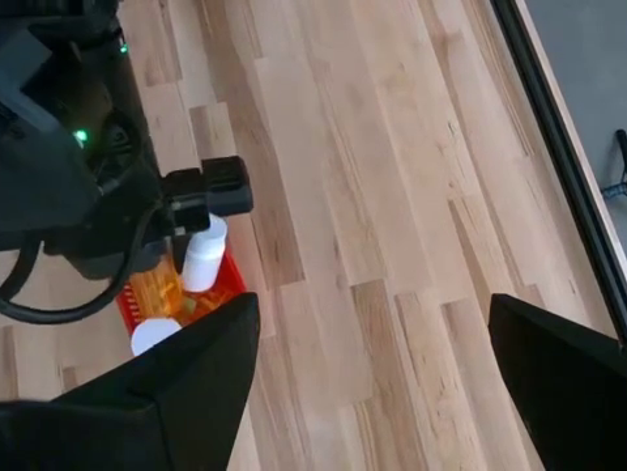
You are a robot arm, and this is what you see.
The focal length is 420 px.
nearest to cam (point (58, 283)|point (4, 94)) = Point (4, 94)
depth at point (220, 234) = 383 millimetres
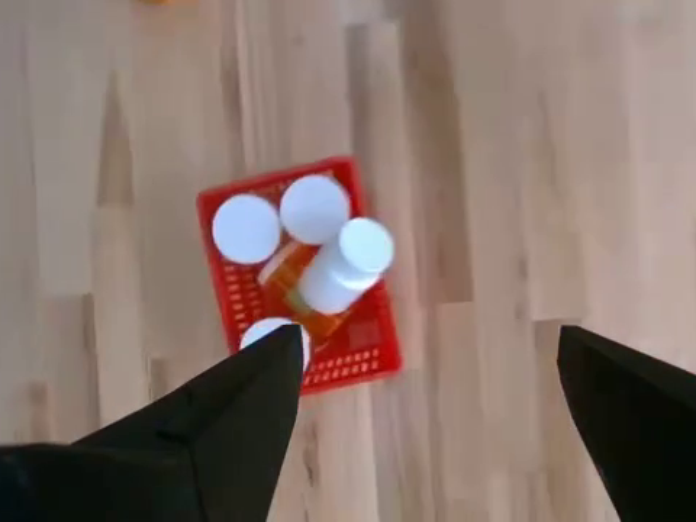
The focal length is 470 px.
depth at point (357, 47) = 381 millimetres
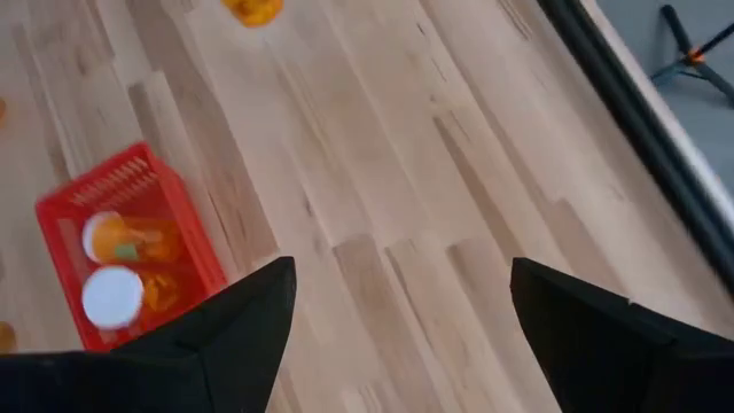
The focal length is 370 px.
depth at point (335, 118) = 356 millimetres
